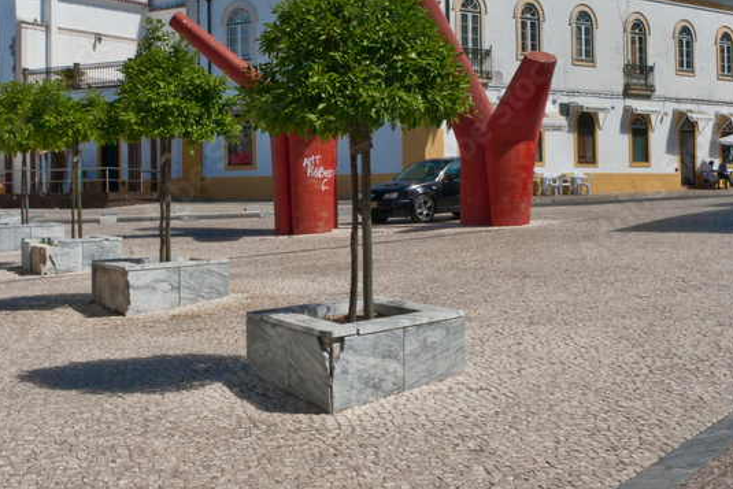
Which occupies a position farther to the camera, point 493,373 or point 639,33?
point 639,33

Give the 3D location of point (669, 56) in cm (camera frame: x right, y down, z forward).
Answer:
(1153, -718, 3436)

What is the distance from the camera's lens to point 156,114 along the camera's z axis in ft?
28.6

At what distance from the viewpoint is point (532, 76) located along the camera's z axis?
1473cm

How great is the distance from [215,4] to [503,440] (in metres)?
27.9

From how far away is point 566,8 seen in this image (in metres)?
31.6

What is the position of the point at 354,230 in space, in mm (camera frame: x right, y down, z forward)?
(-81, -91, 5745)

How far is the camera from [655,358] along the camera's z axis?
235 inches

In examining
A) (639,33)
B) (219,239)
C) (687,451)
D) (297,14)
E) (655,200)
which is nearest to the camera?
(687,451)

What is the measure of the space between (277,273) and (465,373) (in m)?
5.40

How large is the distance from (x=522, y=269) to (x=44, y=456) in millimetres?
6966

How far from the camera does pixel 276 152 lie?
615 inches

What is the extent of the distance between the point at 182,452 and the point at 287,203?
11444mm

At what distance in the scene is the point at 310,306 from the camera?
19.6ft

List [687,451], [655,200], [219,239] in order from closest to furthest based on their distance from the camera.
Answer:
[687,451], [219,239], [655,200]

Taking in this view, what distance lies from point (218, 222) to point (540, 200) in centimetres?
1117

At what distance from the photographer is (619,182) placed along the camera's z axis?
33107 mm

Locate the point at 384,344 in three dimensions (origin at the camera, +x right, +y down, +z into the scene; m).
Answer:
(0.10, 0.56, 5.22)

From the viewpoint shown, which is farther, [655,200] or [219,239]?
[655,200]

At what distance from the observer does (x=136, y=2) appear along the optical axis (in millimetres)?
41129

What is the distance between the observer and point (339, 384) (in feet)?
16.5

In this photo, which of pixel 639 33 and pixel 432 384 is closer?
pixel 432 384

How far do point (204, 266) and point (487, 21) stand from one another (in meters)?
22.8
